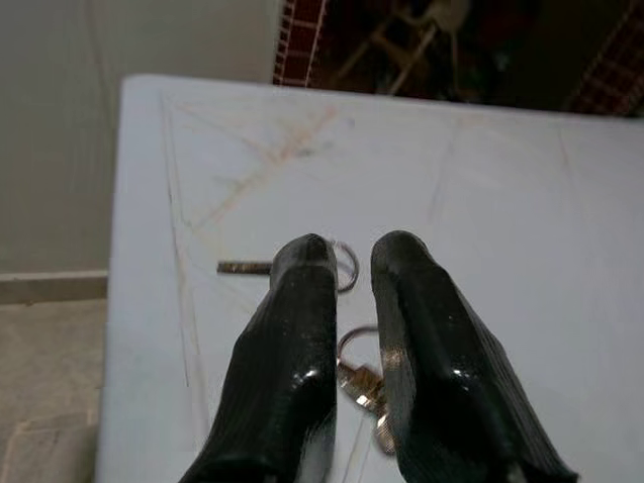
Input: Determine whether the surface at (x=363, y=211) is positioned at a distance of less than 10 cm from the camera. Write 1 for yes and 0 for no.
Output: 0
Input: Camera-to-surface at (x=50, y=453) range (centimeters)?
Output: around 74.3 cm
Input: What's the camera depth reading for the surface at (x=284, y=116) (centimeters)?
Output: around 32.1 cm
